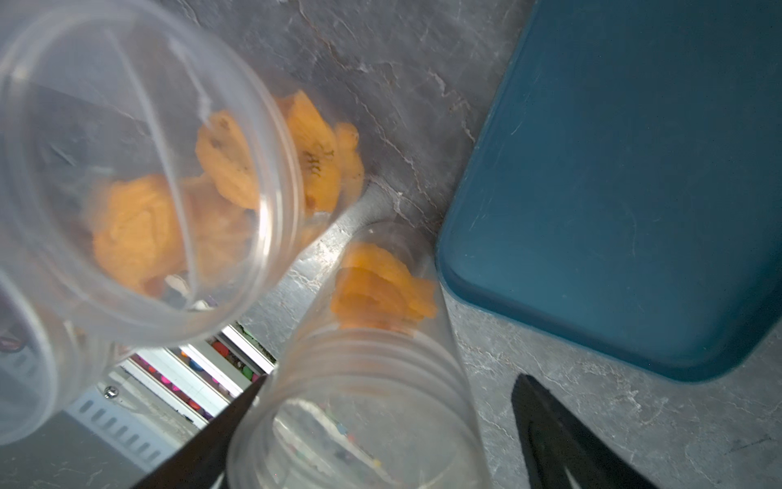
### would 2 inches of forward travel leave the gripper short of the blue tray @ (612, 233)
yes

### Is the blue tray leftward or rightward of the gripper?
right

